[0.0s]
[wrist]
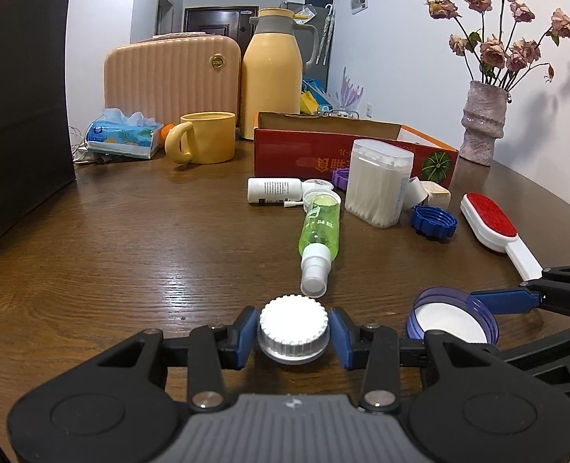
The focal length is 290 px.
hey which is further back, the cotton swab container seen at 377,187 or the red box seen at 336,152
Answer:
the red box
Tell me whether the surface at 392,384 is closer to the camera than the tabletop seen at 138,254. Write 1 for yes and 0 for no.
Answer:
1
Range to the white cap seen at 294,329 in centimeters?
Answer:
13.9 centimetres
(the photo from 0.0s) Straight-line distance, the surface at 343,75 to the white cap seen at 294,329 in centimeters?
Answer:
272.7 centimetres
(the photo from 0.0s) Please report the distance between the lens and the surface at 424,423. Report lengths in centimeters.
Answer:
4.6 centimetres
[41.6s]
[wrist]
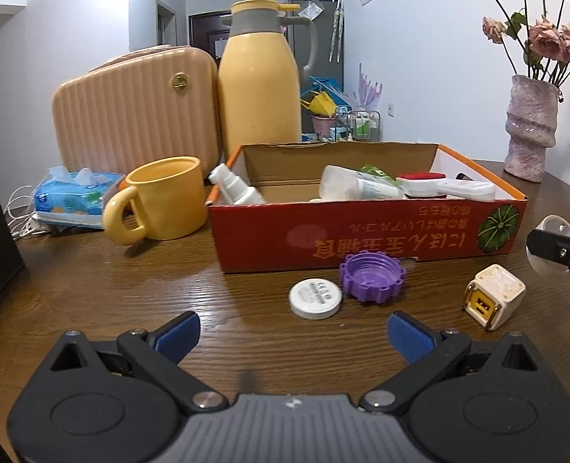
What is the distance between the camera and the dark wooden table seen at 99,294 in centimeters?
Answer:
24.7 centimetres
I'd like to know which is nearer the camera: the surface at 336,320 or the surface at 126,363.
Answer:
the surface at 126,363
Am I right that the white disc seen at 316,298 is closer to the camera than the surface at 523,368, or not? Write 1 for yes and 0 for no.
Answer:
0
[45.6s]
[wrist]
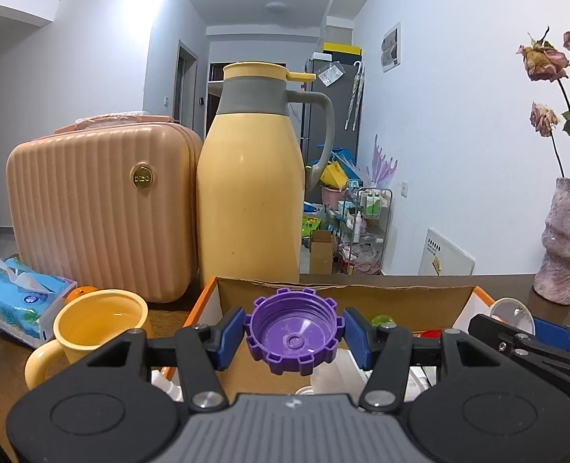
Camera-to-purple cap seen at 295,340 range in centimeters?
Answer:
14.3 centimetres
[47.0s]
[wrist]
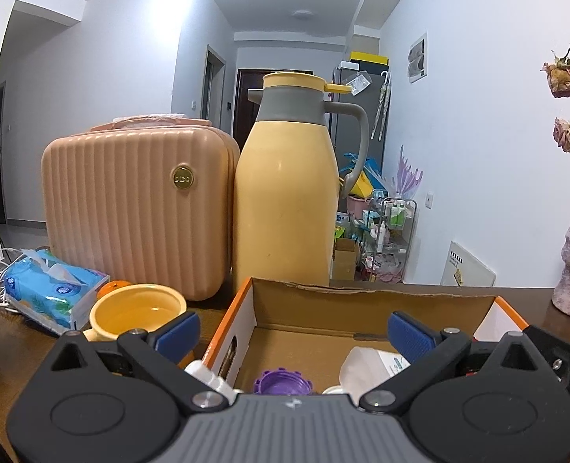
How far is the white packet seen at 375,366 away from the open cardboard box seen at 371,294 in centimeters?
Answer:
12.0 centimetres
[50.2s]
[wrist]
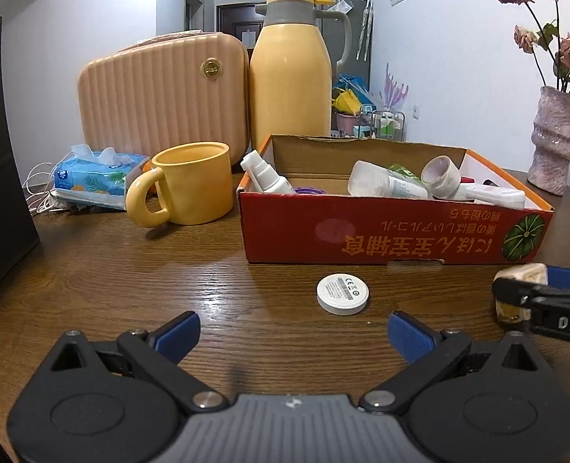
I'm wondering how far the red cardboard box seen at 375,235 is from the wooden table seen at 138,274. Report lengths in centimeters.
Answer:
21.8 centimetres
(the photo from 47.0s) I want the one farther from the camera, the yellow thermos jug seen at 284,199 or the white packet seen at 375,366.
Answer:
the yellow thermos jug
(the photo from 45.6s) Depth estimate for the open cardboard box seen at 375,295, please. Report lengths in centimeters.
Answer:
31.9 centimetres
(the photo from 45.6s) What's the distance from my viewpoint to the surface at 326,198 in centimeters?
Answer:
267.3 centimetres
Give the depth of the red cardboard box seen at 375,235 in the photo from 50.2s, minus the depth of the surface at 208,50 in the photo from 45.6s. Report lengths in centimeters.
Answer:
-360.2 centimetres
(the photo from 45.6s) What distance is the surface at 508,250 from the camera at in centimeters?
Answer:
79.2 centimetres
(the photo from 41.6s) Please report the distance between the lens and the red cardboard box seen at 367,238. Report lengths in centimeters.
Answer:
25.0 centimetres
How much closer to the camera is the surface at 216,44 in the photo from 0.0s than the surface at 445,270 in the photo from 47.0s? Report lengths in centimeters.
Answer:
83.7 centimetres
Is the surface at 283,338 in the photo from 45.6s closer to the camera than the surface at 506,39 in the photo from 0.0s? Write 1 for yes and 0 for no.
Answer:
1
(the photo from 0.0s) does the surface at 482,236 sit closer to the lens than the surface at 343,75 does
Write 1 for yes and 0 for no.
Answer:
1
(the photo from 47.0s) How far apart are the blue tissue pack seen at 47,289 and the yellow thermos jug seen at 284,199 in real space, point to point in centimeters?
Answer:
30.8 centimetres
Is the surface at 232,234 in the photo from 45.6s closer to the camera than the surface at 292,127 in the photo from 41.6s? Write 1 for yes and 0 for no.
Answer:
1
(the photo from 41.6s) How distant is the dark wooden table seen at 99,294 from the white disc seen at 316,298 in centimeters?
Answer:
21.1 centimetres
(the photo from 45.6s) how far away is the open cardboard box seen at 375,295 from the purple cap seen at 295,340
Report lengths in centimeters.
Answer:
20.2 centimetres
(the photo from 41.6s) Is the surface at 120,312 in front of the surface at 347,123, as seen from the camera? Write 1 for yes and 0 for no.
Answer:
1
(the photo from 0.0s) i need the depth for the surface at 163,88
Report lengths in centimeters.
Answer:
52.3 centimetres
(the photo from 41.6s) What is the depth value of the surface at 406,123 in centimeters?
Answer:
153.7 centimetres
